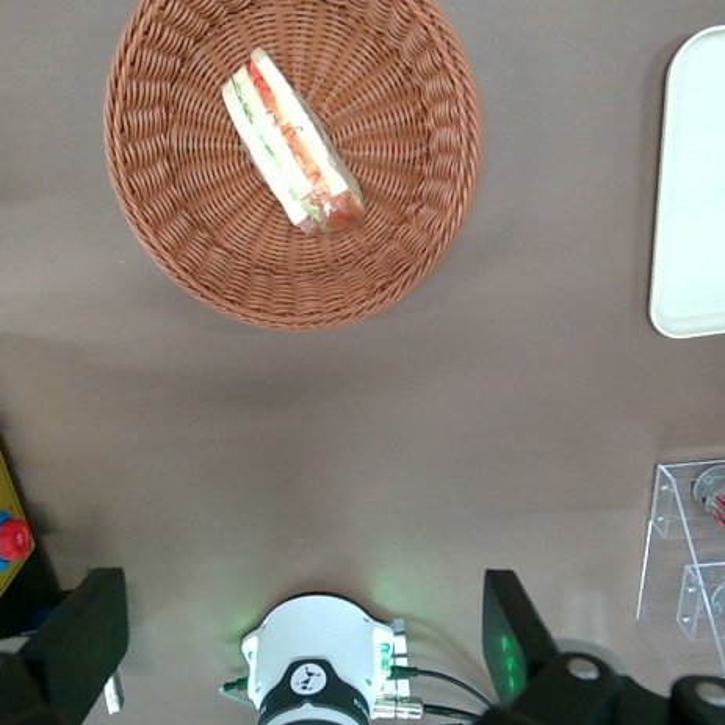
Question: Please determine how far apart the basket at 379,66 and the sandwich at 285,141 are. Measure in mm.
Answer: About 118 mm.

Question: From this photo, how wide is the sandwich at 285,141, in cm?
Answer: My estimate is 5.3 cm.

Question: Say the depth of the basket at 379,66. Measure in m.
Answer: Maybe 0.484 m.

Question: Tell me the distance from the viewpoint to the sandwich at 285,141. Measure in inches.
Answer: Maybe 17.1 in.

